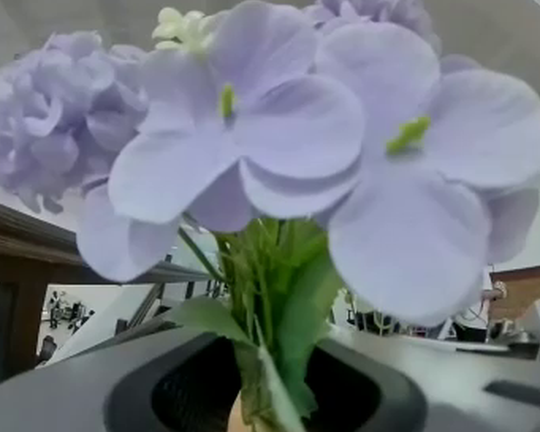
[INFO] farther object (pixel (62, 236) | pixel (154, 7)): Pixel (154, 7).
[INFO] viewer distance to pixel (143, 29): 2.2 m.
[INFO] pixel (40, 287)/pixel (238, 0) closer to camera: Pixel (40, 287).
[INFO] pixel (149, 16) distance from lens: 2.0 m.
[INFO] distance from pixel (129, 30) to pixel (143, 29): 0.2 m.
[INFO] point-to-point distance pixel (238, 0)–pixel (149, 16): 1.1 m.
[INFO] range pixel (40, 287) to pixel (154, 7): 3.1 m.
